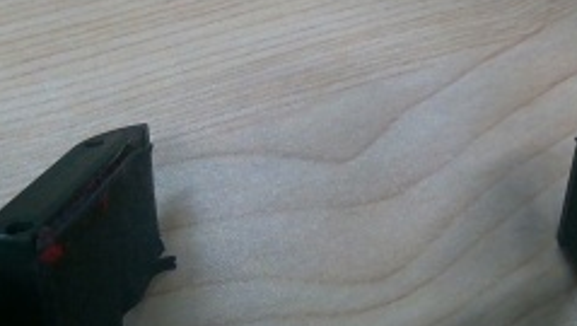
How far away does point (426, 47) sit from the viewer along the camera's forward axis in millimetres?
119

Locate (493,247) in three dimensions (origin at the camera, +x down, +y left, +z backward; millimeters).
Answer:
(16, -39, -99)

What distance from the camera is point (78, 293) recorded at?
0.224 ft

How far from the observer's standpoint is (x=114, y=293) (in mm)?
77

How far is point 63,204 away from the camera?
0.067m

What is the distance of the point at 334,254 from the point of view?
9.9 centimetres

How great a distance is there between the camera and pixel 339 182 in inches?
4.15

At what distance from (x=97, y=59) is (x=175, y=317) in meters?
0.061

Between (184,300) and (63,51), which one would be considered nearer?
(184,300)

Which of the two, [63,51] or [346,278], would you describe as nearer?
[346,278]

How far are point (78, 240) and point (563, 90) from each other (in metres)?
0.102

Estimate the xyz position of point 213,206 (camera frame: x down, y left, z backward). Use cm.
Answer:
(0.8, 1.5, -10.4)

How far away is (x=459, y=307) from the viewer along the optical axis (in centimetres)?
9.4

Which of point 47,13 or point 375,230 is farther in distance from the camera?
point 47,13

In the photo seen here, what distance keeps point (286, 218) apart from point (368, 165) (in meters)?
0.020

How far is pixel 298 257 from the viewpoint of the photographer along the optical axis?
9.9 centimetres

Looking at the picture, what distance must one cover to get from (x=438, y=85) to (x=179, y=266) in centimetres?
6.6

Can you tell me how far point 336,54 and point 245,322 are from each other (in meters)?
0.061

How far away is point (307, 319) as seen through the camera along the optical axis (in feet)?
0.310

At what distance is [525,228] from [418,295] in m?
0.025

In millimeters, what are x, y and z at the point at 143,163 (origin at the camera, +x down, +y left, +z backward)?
(0, 23, -84)
